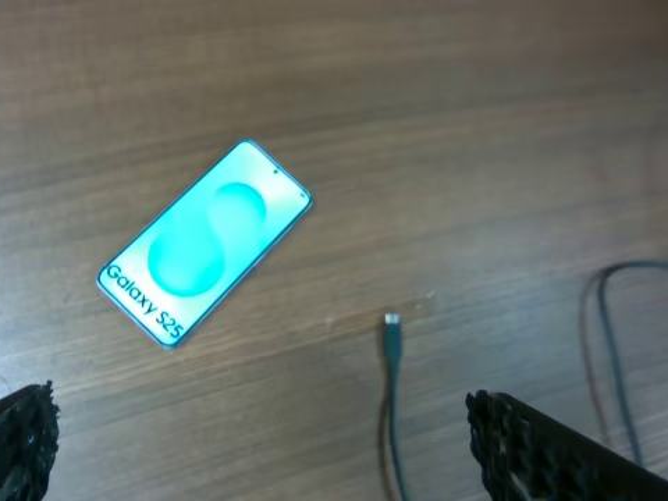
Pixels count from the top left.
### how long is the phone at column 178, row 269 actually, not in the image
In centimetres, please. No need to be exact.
14 cm

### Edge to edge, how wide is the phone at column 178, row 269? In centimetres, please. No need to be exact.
7 cm

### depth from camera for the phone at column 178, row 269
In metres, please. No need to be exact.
0.30 m

